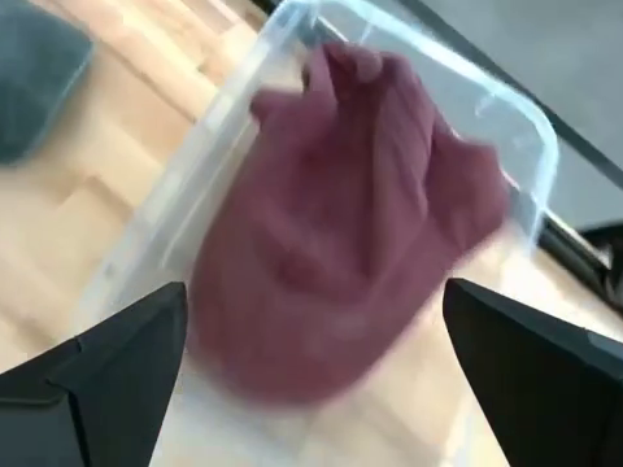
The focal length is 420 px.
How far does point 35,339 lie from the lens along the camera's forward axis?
0.955 feet

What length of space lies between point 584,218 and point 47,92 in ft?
5.59

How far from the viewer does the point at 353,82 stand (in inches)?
9.71

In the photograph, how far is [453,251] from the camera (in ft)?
0.88

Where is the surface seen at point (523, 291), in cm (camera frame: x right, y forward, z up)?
(19.3, 39.6, -5.3)

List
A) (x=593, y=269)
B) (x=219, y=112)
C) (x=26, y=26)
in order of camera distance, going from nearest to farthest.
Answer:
1. (x=219, y=112)
2. (x=26, y=26)
3. (x=593, y=269)

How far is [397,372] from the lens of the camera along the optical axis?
0.35 m

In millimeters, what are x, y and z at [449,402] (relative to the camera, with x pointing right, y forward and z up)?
(115, 358, -141)

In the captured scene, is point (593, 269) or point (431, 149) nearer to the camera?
point (431, 149)

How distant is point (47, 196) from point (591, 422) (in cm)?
35.7

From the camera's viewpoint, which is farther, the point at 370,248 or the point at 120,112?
the point at 120,112

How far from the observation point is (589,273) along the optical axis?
0.41 meters

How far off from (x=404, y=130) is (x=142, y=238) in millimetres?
152

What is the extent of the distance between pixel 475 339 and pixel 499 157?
0.750 feet

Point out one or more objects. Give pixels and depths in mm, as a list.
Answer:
- maroon hat (345, 247): 247 mm

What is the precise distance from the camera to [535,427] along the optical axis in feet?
0.26

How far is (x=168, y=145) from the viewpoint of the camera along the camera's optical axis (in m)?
0.35

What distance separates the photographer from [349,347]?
9.71 inches
